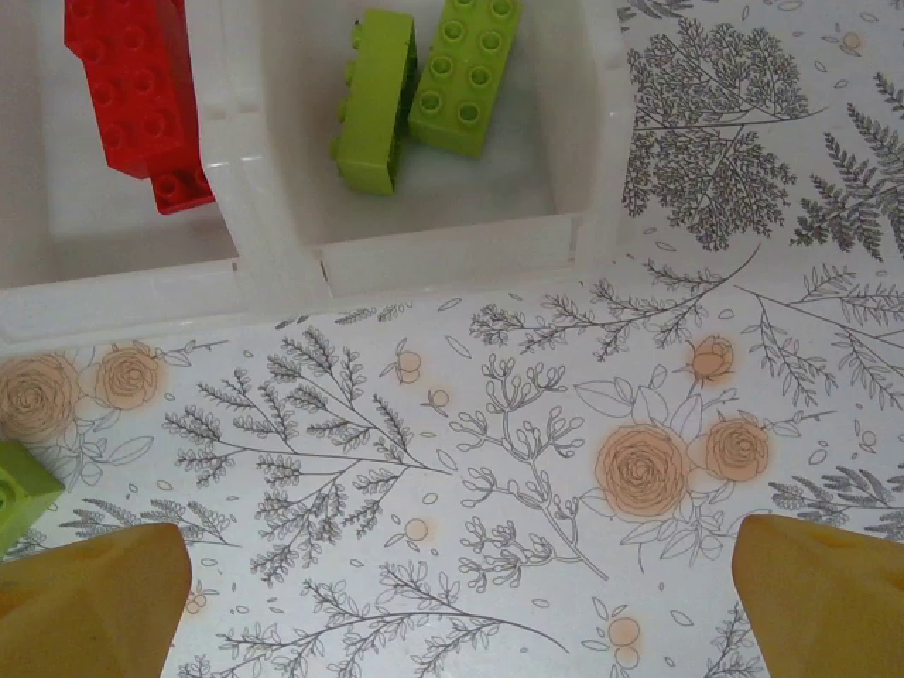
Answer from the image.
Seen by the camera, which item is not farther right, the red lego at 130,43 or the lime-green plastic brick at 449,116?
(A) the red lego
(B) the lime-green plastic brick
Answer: A
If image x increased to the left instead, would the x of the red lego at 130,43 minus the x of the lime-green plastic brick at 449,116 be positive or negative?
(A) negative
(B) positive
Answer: B
